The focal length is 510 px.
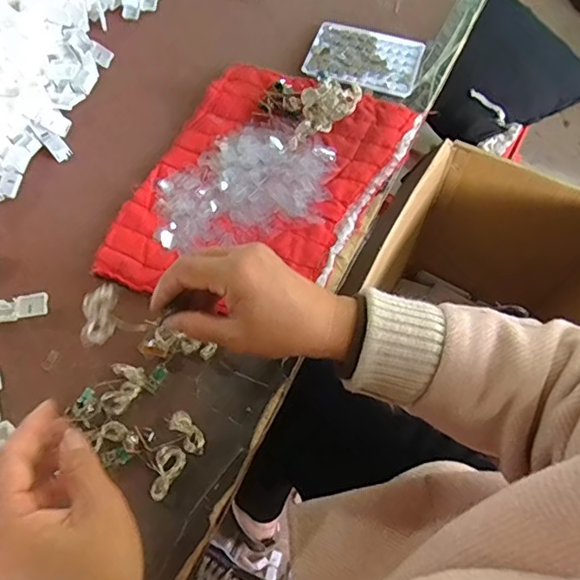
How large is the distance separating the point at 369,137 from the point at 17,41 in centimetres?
40.4

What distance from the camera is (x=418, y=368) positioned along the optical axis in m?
0.342

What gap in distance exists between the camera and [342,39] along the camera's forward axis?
0.620 metres

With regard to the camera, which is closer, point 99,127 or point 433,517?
point 433,517

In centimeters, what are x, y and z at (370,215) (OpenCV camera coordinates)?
(8.1, -7.5, 50.7)

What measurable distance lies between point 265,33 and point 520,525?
616mm

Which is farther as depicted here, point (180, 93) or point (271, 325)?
point (180, 93)

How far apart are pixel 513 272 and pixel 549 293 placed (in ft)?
0.265

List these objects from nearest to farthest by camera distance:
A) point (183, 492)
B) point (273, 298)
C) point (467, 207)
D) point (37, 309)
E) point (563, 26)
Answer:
point (273, 298), point (183, 492), point (37, 309), point (467, 207), point (563, 26)

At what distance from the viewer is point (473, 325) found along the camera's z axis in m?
0.354

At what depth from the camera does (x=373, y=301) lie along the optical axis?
350mm

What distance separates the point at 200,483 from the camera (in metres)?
0.391

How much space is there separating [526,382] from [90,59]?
0.577 m

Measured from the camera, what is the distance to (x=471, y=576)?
22.4 cm

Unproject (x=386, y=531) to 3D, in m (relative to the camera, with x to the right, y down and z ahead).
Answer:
(0.081, 0.202, 0.423)

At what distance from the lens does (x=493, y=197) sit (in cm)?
90.4

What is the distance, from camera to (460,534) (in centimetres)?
26.3

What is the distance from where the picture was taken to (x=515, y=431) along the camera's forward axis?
337mm

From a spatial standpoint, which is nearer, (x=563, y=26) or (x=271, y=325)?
(x=271, y=325)

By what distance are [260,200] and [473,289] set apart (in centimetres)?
76.6

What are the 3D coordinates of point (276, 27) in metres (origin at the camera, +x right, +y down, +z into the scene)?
(-0.017, -0.336, 0.649)

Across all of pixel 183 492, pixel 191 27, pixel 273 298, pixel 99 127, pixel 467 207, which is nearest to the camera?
pixel 273 298

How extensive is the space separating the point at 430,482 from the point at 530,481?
0.215 metres
